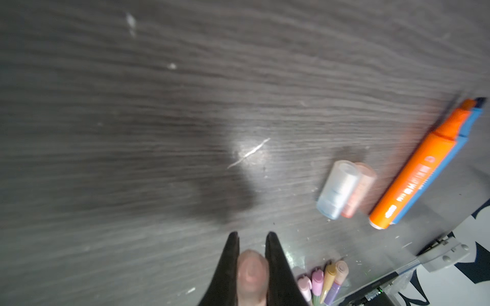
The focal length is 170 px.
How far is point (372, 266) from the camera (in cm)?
33.1
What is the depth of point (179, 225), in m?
0.088
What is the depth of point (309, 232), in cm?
14.7
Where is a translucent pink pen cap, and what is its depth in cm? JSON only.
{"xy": [252, 274], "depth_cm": 6.5}
